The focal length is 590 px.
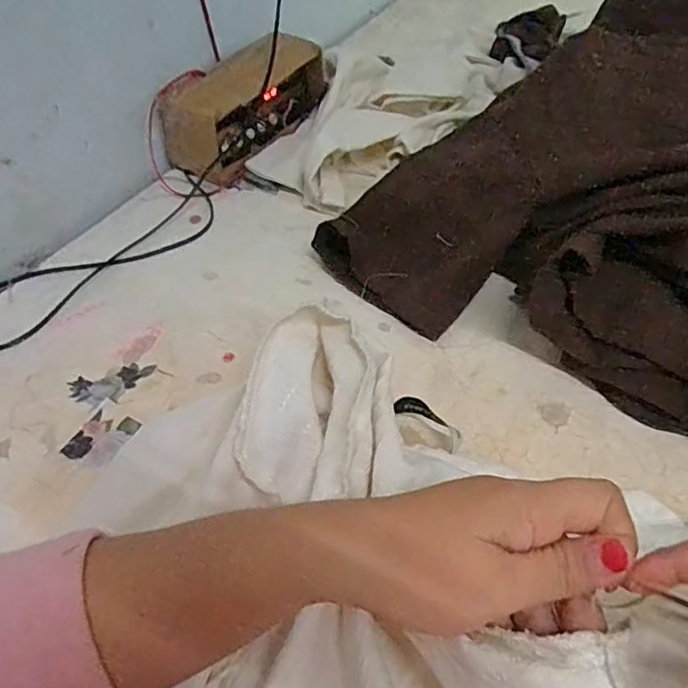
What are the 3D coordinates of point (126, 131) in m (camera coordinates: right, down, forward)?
(-0.204, -0.199, 0.550)

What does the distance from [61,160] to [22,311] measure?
0.141 m

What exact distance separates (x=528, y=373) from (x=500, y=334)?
4.1cm

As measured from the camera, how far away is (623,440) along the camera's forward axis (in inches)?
15.83

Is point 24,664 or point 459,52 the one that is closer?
point 24,664

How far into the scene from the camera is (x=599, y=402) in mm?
420

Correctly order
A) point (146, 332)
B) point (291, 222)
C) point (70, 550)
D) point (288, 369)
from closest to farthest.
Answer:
point (70, 550)
point (288, 369)
point (146, 332)
point (291, 222)

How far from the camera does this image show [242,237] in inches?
21.28

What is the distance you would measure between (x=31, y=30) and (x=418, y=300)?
1.190 feet

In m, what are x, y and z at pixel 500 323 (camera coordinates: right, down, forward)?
(0.125, -0.017, 0.467)

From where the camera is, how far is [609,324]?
415 mm

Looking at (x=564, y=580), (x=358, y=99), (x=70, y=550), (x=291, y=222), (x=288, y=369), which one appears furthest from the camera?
(x=358, y=99)

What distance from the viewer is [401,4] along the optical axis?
0.858m

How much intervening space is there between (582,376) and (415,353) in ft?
0.403

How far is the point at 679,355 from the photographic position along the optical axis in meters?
0.399

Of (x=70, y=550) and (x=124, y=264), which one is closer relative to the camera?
(x=70, y=550)

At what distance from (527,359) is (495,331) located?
0.035 meters

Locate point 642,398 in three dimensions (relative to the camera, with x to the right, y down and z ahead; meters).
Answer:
(0.210, 0.038, 0.413)

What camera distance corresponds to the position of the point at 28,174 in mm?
492

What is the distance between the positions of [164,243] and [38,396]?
0.583 ft

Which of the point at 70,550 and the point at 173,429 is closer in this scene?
the point at 70,550

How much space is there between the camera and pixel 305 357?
359 millimetres

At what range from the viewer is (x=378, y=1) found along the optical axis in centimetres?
84.6
